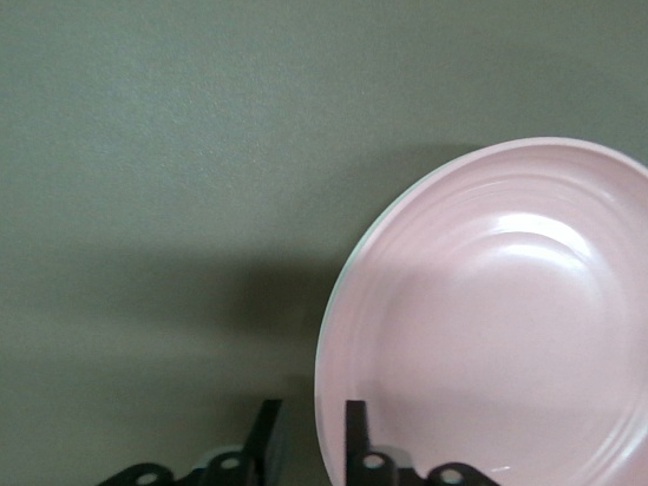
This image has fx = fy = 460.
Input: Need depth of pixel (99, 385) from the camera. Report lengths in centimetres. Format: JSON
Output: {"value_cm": 19.4}
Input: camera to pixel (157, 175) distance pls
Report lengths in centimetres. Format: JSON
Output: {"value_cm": 19.1}
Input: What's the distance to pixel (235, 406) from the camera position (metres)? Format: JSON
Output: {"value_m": 0.204}
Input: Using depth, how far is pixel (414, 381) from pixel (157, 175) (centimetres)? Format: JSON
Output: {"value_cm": 14.0}
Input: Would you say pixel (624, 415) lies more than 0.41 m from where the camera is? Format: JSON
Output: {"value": false}
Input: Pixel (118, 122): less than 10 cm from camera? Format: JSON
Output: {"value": false}
